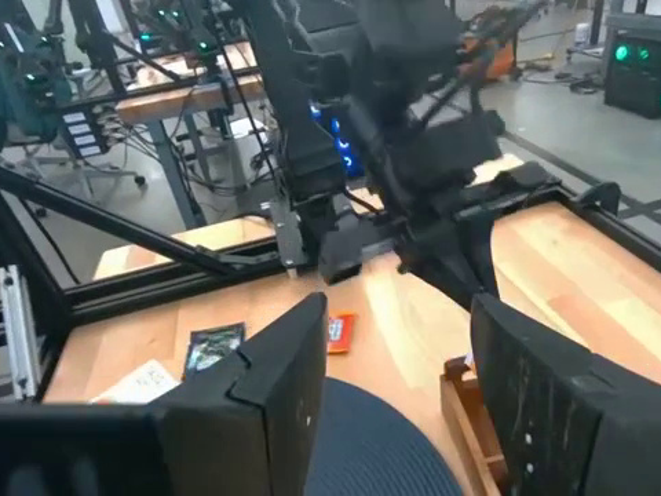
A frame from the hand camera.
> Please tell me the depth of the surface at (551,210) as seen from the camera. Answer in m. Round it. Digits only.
0.65
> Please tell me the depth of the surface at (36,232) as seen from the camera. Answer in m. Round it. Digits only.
0.61
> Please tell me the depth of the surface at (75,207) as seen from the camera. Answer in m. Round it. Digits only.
0.54
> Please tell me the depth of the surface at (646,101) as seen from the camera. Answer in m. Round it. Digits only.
2.90
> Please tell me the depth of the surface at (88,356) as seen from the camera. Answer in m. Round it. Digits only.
0.56
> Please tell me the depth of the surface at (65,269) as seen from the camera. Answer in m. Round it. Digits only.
0.71
